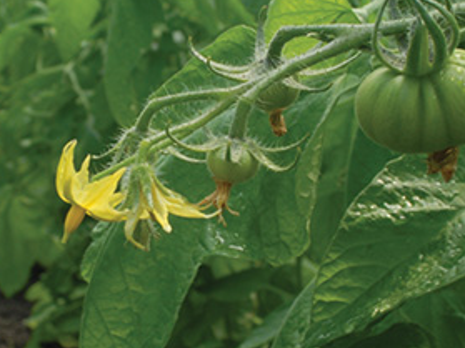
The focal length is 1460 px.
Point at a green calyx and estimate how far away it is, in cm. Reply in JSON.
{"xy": [424, 32], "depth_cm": 35.4}
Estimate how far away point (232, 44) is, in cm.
47.4
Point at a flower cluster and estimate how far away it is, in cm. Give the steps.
Position in the image: (117, 202)
Edge pixels: (57, 183), (204, 217)
Span in pixels = √((204 − 57)² + (217 − 183)²) = 151 px
Real span ≈ 4.1 cm
Distance = focal length × real span / span in pixels = 1460 × 4.1 / 151 = 39.6 cm
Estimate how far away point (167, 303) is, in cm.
46.7
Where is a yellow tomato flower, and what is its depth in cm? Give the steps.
Position in the image: (85, 192)
Edge pixels: (62, 154), (104, 218)
Span in pixels = √((104 − 62)² + (218 − 154)²) = 77 px
Real span ≈ 2.0 cm
Distance = focal length × real span / span in pixels = 1460 × 2.0 / 77 = 37.9 cm
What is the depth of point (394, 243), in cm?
46.9
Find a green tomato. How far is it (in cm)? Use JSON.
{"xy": [427, 105], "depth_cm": 35.1}
